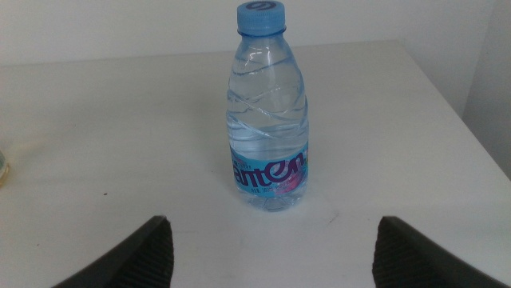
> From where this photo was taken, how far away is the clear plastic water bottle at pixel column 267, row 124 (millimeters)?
264 millimeters.
